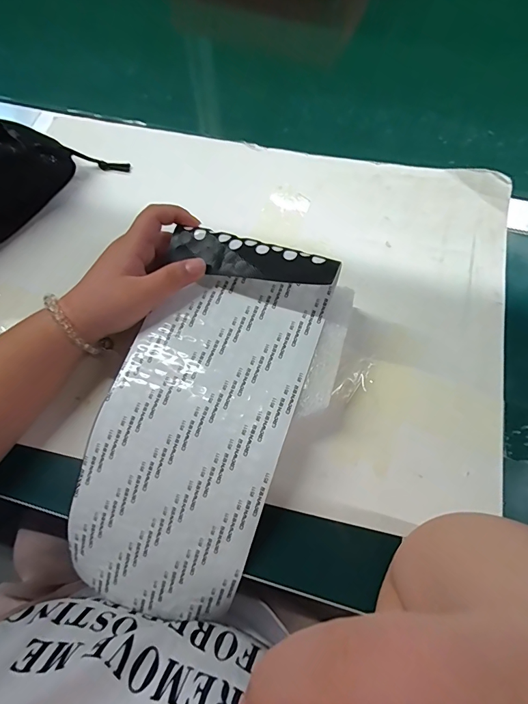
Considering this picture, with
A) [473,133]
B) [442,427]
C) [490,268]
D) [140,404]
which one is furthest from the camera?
[473,133]

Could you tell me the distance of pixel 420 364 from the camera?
0.327 meters

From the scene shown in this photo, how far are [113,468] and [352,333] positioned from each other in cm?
21.6

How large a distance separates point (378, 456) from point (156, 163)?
350 millimetres

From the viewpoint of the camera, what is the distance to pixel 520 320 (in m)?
0.337

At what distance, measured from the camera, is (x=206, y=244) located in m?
0.299

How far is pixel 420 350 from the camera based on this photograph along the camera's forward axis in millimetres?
331

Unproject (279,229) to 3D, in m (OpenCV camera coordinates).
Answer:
(0.015, -0.119, 0.373)

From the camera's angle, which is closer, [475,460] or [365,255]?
[475,460]

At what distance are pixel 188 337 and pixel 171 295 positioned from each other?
3.6 centimetres

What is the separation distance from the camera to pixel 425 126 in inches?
16.64

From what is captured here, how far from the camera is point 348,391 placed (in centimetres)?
31.3

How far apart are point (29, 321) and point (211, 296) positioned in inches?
5.39

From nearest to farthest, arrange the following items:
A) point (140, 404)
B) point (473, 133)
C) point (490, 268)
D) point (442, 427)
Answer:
point (140, 404) < point (442, 427) < point (490, 268) < point (473, 133)

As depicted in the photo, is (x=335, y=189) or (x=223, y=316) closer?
(x=223, y=316)

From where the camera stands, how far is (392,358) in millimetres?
327

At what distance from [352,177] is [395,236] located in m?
0.079

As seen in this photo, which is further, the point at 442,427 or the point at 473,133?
the point at 473,133

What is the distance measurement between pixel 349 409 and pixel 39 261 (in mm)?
340

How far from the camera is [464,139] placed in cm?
41.3

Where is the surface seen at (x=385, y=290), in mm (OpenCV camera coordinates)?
(110, -56, 348)

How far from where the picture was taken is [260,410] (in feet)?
0.890

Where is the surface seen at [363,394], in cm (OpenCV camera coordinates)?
(8.1, 3.5, 31.5)
